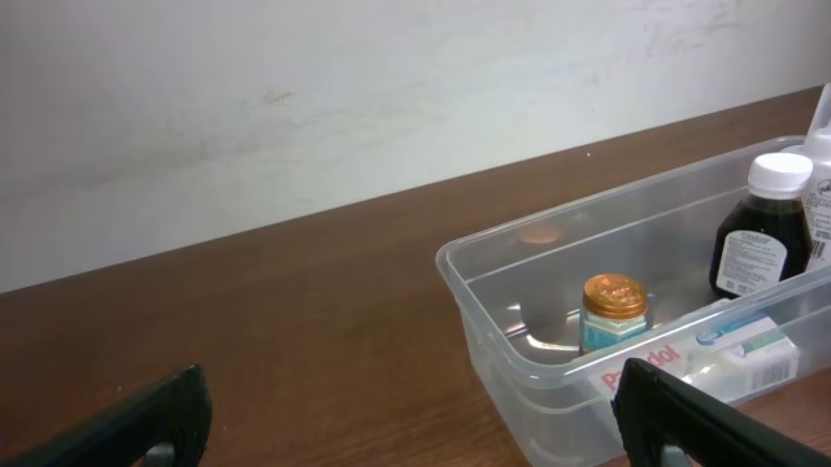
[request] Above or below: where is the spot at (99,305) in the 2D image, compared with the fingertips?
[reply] above
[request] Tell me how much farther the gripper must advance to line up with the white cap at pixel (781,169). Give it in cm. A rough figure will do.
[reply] 19 cm
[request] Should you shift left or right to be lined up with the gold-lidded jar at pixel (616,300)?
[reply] right
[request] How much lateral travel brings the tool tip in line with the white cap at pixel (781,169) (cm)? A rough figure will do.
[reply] 23 cm right
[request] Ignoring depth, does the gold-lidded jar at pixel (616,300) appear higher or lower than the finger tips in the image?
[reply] higher
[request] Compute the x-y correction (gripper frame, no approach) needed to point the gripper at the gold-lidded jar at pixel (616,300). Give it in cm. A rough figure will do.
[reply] 13 cm right, 9 cm down
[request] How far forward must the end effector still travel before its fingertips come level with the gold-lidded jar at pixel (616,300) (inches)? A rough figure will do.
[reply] 6 in
